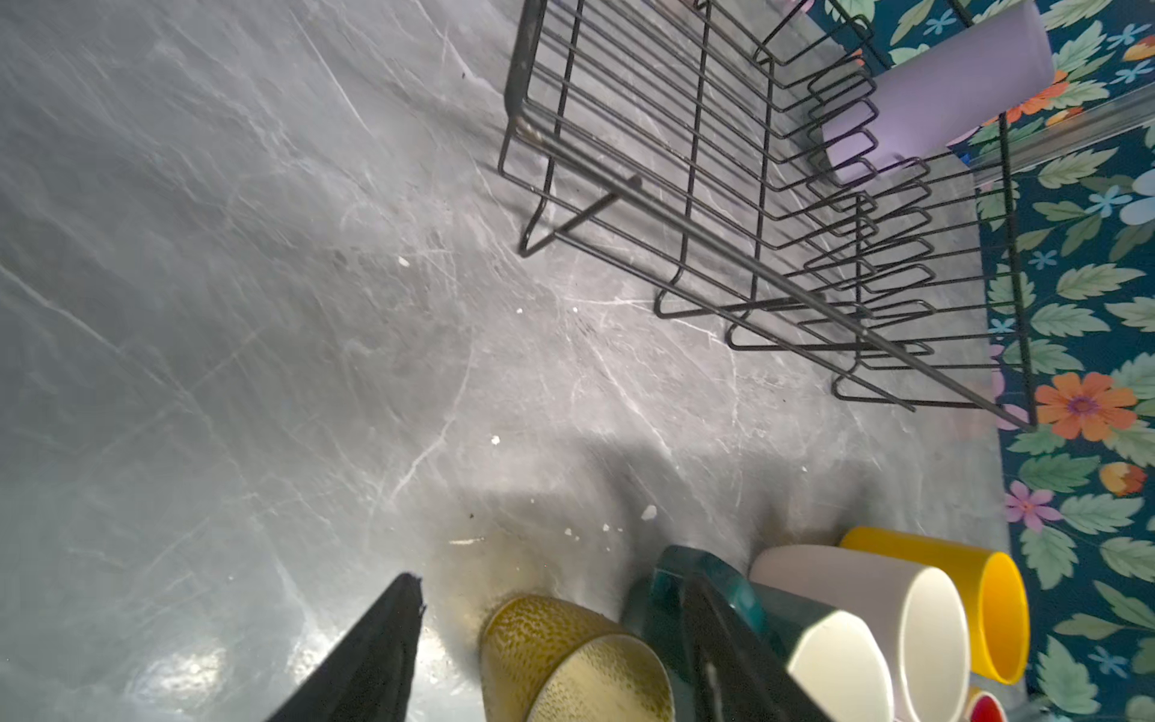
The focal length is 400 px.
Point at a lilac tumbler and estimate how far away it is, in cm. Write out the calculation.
Pixel: (984, 71)
Edges: (918, 56), (960, 135)
Size in pixels = sqrt((960 - 918)**2 + (135 - 56)**2) = 89 px
Actual size ~ 6.9 cm
Distance = focal length * actual size / size in pixels = 400 * 6.9 / 89 = 31.0 cm
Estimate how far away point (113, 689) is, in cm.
15.0
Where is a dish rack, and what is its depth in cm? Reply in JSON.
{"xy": [668, 111], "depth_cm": 31.6}
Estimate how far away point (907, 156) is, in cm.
35.2
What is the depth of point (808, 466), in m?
0.358
